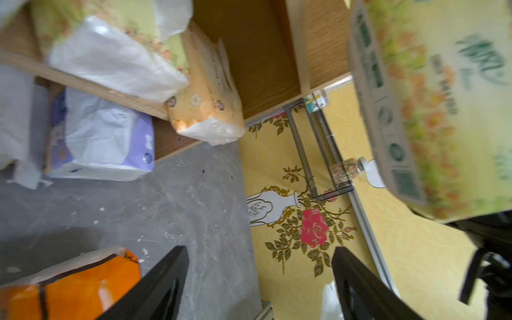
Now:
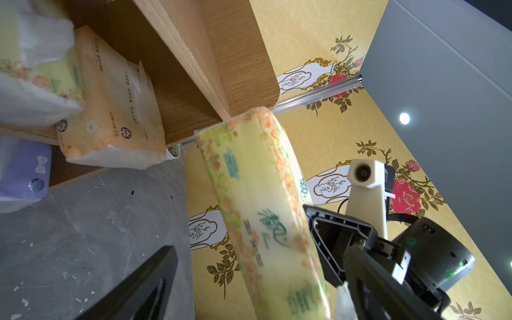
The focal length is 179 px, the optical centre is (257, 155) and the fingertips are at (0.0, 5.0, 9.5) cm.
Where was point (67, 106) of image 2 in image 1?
[181, 79]
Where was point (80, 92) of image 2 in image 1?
[188, 67]
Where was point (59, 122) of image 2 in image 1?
[170, 99]
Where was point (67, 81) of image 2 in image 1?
[181, 56]
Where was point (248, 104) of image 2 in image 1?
[326, 70]
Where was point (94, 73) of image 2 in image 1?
[192, 51]
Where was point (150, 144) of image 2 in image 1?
[235, 117]
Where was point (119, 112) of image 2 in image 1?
[213, 87]
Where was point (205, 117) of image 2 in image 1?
[280, 89]
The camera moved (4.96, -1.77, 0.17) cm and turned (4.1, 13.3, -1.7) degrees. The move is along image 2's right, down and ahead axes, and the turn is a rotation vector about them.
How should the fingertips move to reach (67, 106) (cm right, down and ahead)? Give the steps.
Match in image 1: (181, 79)
Lens distortion: small
Corrected for the turn = (181, 79) rotated by (-4.1, -13.3, 1.7) degrees = (131, 81)
Disparity in x = 131 − 67 = 64 px
Pixels from centre = 131 − 257 = -126 px
Depth = (focal length × move right − pixels from centre × move ahead) ÷ disparity = (179 × 4.96 − (-126) × 0.17) ÷ 64 = (887.84 − (-21.42)) ÷ 64 = 909.26 ÷ 64 = 14.2 cm
Right of the camera ≈ -15.1 cm
Down from the camera ≈ -3.7 cm
Offset = (right, down, depth) − fingertips = (-15.1, -3.7, 14.2) − (0.0, 5.0, 9.5) = (-15.1, -8.7, 4.7) cm
Between the fingers? no
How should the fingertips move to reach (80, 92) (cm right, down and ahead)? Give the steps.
Match in image 1: (188, 67)
Lens distortion: small
Corrected for the turn = (188, 67) rotated by (-4.1, -13.3, 1.7) degrees = (141, 70)
Disparity in x = 141 − 80 = 61 px
Pixels from centre = 141 − 257 = -116 px
Depth = (focal length × move right − pixels from centre × move ahead) ÷ disparity = (179 × 4.96 − (-116) × 0.17) ÷ 61 = (887.84 − (-19.72)) ÷ 61 = 907.56 ÷ 61 = 14.9 cm
Right of the camera ≈ -14.8 cm
Down from the camera ≈ -4.9 cm
Offset = (right, down, depth) − fingertips = (-14.8, -4.9, 14.9) − (0.0, 5.0, 9.5) = (-14.8, -9.9, 5.4) cm
Between the fingers? no
